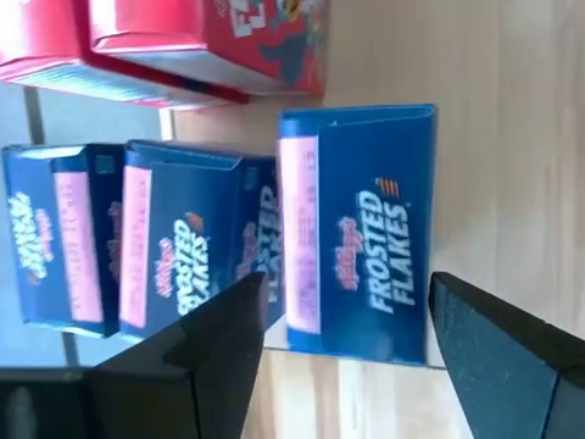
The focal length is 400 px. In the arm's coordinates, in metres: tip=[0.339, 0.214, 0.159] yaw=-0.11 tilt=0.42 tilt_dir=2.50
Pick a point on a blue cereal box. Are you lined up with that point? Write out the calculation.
Blue cereal box: pixel (360, 232)
Going straight down, the gripper lands at: (354, 291)
Offset right in the picture: about 0.003 m
Offset up in the picture: about 0.017 m
Picture right, in the arm's axes = (cos(yaw), sin(yaw)) = (cos(-0.11), sin(-0.11)) = (0.994, -0.110)
Picture up, in the arm's axes = (-sin(yaw), cos(yaw)) = (0.110, 0.994)
Move = offset right * picture right + offset up * picture up = 0.003 * (0.994, -0.110) + 0.017 * (0.110, 0.994) = (0.005, 0.017) m
New position = tip + move = (0.339, 0.214) + (0.005, 0.017) = (0.344, 0.231) m
Length of the move = sqrt(0.005^2 + 0.017^2) = 0.018 m
Lined up (within 0.02 m)? 0.018 < 0.02, so yes
